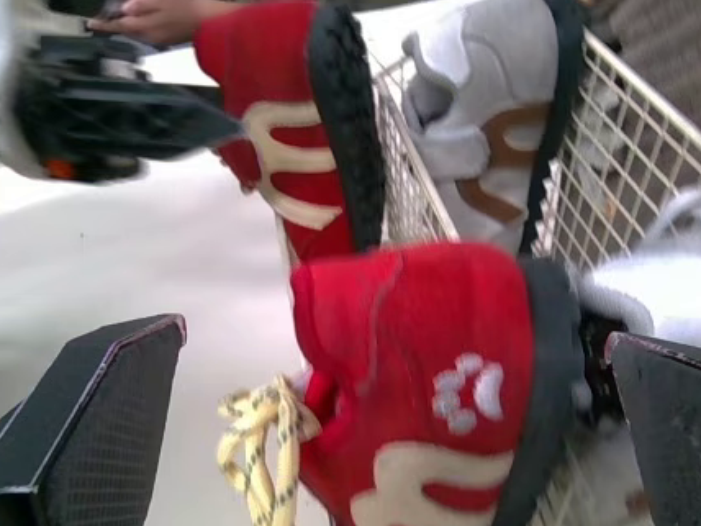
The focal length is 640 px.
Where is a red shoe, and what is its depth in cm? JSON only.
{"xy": [287, 68], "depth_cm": 26.8}
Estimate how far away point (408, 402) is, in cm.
16.1
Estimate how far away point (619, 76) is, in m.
0.258
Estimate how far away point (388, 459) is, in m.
0.171
